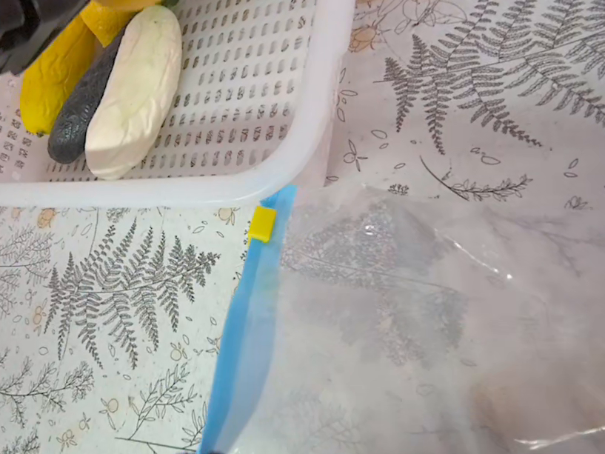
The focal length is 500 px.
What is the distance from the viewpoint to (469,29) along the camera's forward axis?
0.31 m

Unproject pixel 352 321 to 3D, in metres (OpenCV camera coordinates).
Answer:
(0.023, 0.046, 0.277)

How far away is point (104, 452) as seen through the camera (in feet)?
1.00

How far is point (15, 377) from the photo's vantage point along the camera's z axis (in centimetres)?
35.3

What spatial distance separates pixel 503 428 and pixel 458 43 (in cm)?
19.1

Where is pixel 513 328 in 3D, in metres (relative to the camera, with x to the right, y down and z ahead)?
(0.091, 0.042, 0.251)

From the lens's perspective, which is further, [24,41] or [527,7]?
[527,7]

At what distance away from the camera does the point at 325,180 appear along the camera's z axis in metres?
0.31

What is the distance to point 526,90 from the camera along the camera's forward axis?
28.3 cm

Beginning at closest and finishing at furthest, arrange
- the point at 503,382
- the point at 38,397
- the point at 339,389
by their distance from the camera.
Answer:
the point at 503,382 → the point at 339,389 → the point at 38,397

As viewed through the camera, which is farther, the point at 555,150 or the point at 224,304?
the point at 224,304

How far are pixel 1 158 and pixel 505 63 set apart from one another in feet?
1.26

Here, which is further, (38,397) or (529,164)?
(38,397)

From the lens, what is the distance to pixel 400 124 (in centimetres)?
30.2

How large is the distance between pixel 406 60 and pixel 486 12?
4.7 cm

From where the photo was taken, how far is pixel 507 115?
283mm

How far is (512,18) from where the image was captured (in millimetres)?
298

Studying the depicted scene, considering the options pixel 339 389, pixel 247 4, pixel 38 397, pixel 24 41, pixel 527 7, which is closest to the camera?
pixel 24 41

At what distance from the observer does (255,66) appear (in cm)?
35.2

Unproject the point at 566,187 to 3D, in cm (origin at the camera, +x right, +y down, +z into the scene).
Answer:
(11.9, -1.8, 26.2)

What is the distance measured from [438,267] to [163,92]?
0.699 feet

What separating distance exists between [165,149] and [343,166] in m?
0.14

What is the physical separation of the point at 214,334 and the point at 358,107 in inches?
6.18
